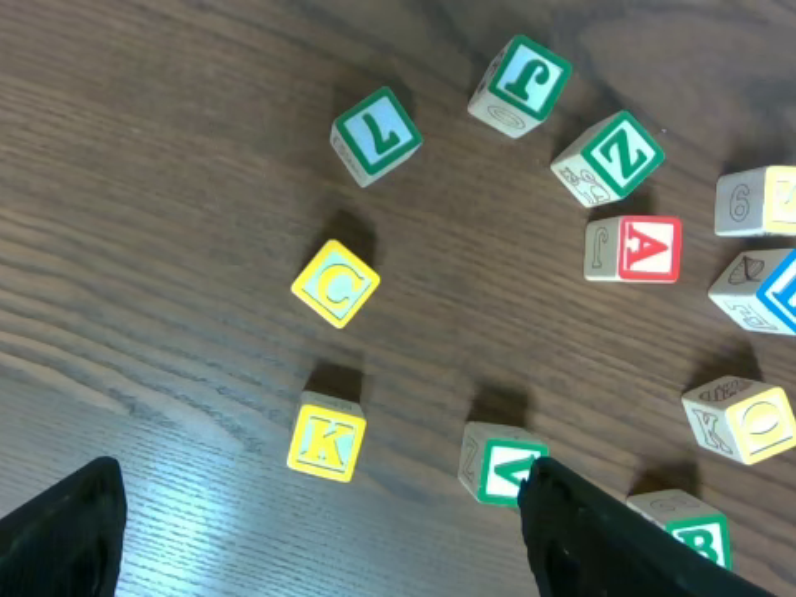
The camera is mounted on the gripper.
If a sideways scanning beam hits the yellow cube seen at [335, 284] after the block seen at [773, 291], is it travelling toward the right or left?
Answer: Left.
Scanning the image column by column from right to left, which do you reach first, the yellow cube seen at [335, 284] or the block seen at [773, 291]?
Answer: The block.
